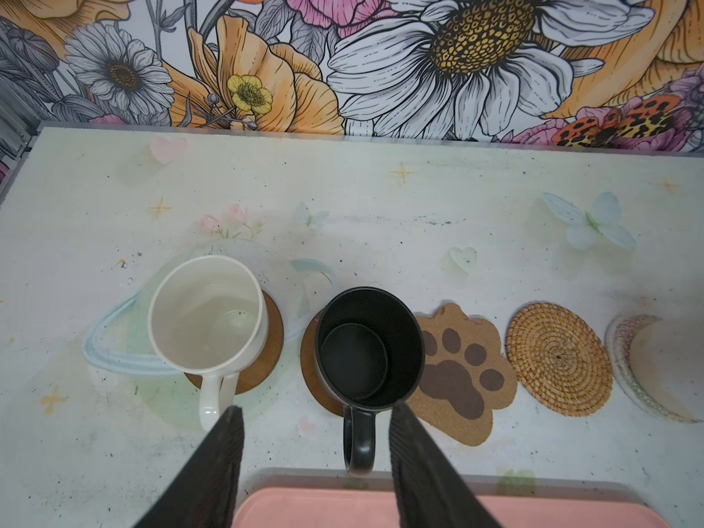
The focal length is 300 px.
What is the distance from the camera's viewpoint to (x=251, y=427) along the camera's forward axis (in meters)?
0.280

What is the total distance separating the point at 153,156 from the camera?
38.3 centimetres

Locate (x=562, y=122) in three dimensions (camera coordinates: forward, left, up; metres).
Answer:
(0.467, -0.304, 0.194)

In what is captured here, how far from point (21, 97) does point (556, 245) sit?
0.766 meters

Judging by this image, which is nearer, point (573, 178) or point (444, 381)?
point (444, 381)

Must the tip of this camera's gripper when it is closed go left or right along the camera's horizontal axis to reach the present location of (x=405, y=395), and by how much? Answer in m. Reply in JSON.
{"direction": "right", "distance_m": 0.047}

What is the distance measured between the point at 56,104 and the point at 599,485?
0.788 m

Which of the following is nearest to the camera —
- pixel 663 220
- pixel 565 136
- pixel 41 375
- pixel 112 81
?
pixel 41 375

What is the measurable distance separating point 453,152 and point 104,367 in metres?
0.502

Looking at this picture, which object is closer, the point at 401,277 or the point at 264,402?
the point at 264,402

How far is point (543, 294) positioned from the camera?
1.241 feet

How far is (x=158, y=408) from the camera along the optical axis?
0.274 metres

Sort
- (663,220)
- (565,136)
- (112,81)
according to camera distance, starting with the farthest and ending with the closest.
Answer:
(565,136), (663,220), (112,81)

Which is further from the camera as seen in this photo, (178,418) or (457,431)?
(457,431)

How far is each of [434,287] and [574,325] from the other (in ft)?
0.505

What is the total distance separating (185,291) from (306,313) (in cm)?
13.3

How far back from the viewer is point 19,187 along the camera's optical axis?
33.9 centimetres

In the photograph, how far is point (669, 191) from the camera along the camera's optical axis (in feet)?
1.530

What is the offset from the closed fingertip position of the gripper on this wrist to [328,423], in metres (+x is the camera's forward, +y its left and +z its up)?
(0.197, 0.013, -0.096)

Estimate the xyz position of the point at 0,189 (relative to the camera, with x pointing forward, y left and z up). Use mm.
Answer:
(376, 520, 102)

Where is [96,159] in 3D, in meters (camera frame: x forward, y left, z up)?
(0.370, 0.356, 0.136)

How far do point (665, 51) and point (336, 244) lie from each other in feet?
1.421

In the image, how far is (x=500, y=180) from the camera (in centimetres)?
43.9

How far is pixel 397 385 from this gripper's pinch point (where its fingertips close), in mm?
175

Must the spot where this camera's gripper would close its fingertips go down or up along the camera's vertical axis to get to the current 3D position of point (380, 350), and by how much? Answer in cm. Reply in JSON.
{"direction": "down", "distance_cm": 3.4}

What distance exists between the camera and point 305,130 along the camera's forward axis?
0.453 metres

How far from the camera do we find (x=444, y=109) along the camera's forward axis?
1.419ft
